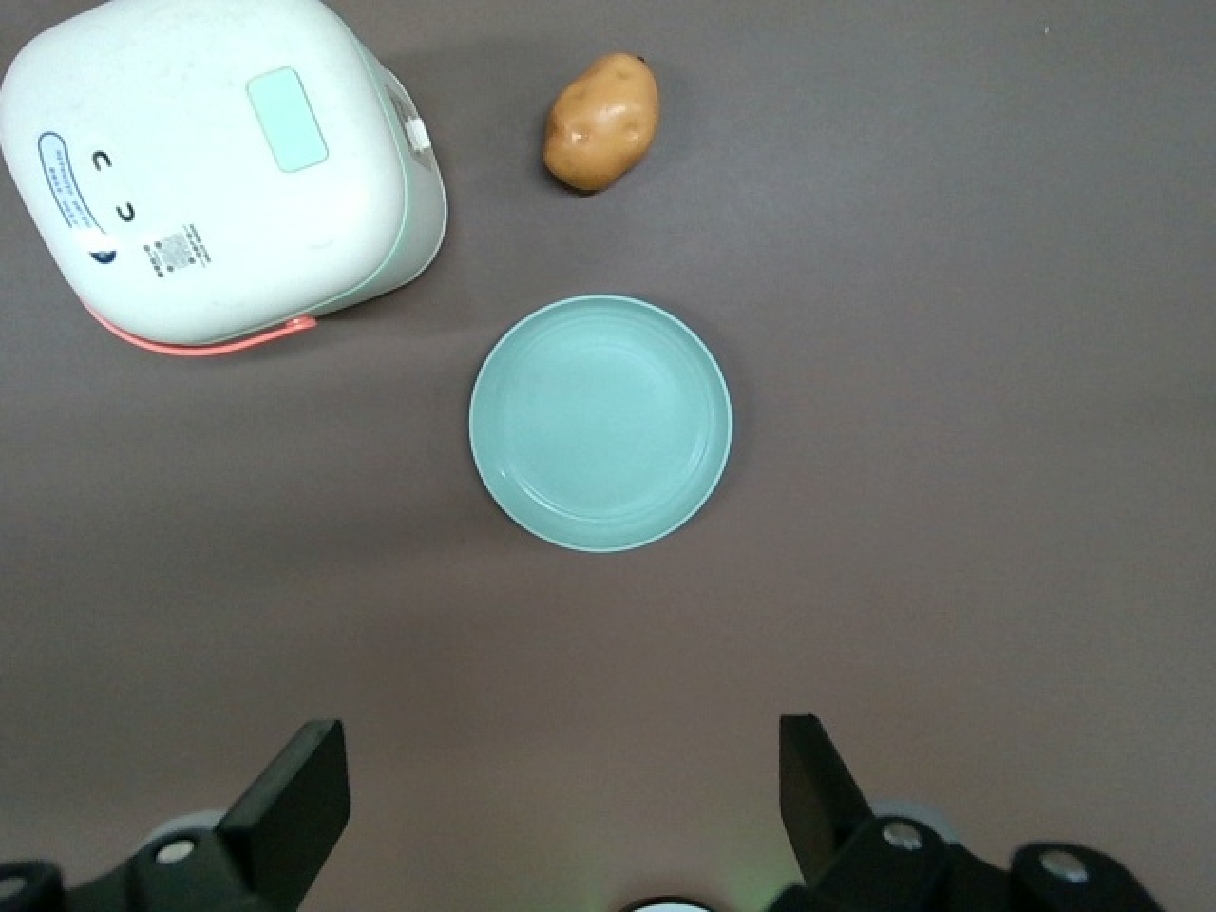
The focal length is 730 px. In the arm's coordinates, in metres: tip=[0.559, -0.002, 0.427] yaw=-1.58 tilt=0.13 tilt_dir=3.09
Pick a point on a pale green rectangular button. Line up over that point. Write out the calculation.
Pale green rectangular button: pixel (291, 116)
Spot straight below the gripper: (608, 388)
Error right in the image ≈ -0.147 m
Error up in the image ≈ 0.164 m
Image right, in the arm's axes = (cos(yaw), sin(yaw)) = (cos(-1.58), sin(-1.58)) = (-0.009, -1.000)
Image up, in the arm's axes = (-sin(yaw), cos(yaw)) = (1.000, -0.009)
Move = error right × image right + error up × image up = -0.147 × (-0.009, -1.000) + 0.164 × (1.000, -0.009) = (0.165, 0.146) m
Goal = tip + move = (0.559, -0.002) + (0.165, 0.146) = (0.724, 0.144) m
Distance to move = √(0.165² + 0.146²) = 0.220 m
Lined up before moving (within 0.02 m)? 0.220 ≥ 0.02, so no
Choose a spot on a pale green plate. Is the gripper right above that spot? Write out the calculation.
Pale green plate: pixel (603, 420)
Spot straight below the gripper: (608, 388)
Error right in the image ≈ -0.005 m
Error up in the image ≈ -0.025 m
Image right, in the arm's axes = (cos(yaw), sin(yaw)) = (cos(-1.58), sin(-1.58)) = (-0.009, -1.000)
Image up, in the arm's axes = (-sin(yaw), cos(yaw)) = (1.000, -0.009)
Move = error right × image right + error up × image up = -0.005 × (-0.009, -1.000) + (-0.025) × (1.000, -0.009) = (-0.025, 0.005) m
Goal = tip + move = (0.559, -0.002) + (-0.025, 0.005) = (0.534, 0.003) m
Distance to move = √((-0.025)² + 0.005²) = 0.025 m
Lined up (within 0.02 m)? 0.025 ≥ 0.02, so no
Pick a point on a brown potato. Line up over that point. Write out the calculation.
Brown potato: pixel (603, 124)
Spot straight below the gripper: (608, 388)
Error right in the image ≈ 0.000 m
Error up in the image ≈ 0.180 m
Image right, in the arm's axes = (cos(yaw), sin(yaw)) = (cos(-1.58), sin(-1.58)) = (-0.009, -1.000)
Image up, in the arm's axes = (-sin(yaw), cos(yaw)) = (1.000, -0.009)
Move = error right × image right + error up × image up = 0.000 × (-0.009, -1.000) + 0.180 × (1.000, -0.009) = (0.180, -0.002) m
Goal = tip + move = (0.559, -0.002) + (0.180, -0.002) = (0.739, -0.004) m
Distance to move = √(0.180² + (-0.002)²) = 0.180 m
Lined up before moving (within 0.02 m)? 0.180 ≥ 0.02, so no
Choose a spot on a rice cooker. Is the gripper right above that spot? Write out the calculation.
Rice cooker: pixel (219, 164)
Spot straight below the gripper: (608, 388)
Error right in the image ≈ -0.184 m
Error up in the image ≈ 0.143 m
Image right, in the arm's axes = (cos(yaw), sin(yaw)) = (cos(-1.58), sin(-1.58)) = (-0.009, -1.000)
Image up, in the arm's axes = (-sin(yaw), cos(yaw)) = (1.000, -0.009)
Move = error right × image right + error up × image up = -0.184 × (-0.009, -1.000) + 0.143 × (1.000, -0.009) = (0.145, 0.183) m
Goal = tip + move = (0.559, -0.002) + (0.145, 0.183) = (0.704, 0.181) m
Distance to move = √(0.145² + 0.183²) = 0.233 m
Lined up (within 0.02 m)? 0.233 ≥ 0.02, so no
